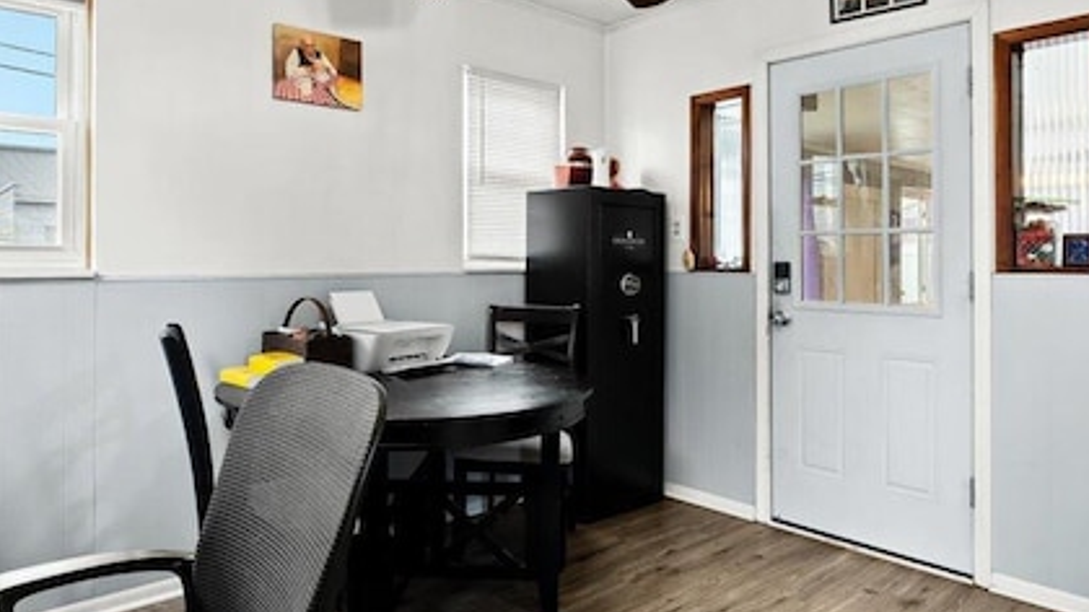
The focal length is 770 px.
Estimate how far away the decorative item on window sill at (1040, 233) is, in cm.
283.4
